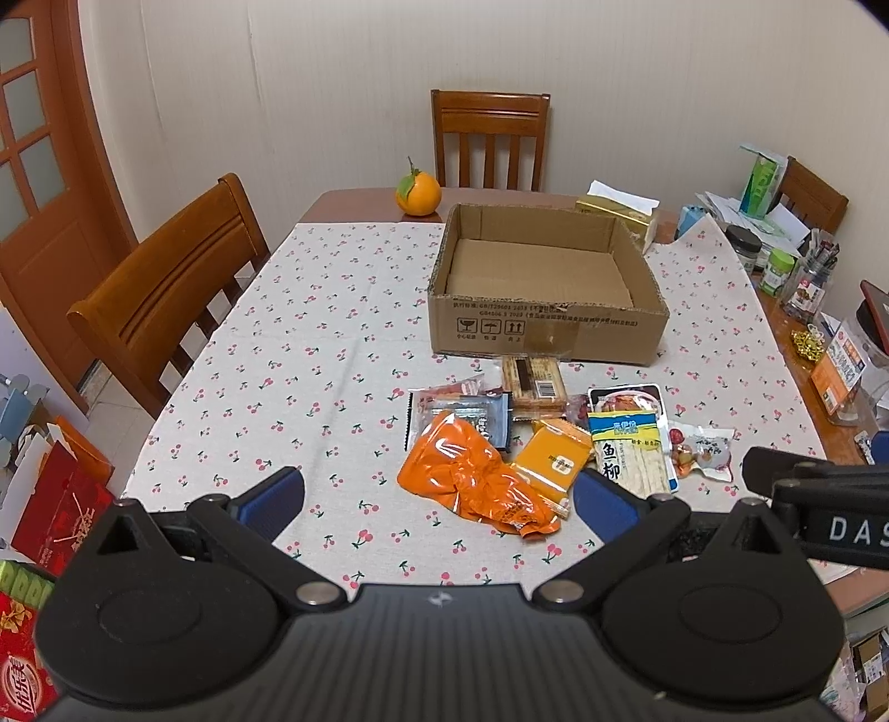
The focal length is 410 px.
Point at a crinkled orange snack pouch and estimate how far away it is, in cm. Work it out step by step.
Location: (452, 467)
Edge pixels: (415, 443), (559, 524)
Size in the image = sqrt((559 - 415)^2 + (524 - 443)^2) = 165 px
Real size: about 13.5 cm
Distance from the camera = focal length * real size / size in the image = 410 * 13.5 / 165 = 33.5 cm
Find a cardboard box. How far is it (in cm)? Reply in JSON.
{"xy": [535, 281], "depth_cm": 53.2}
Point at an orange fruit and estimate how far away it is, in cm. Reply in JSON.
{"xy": [418, 194], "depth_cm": 66.1}
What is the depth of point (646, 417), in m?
0.349
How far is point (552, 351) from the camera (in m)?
0.432
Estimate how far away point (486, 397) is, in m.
0.366
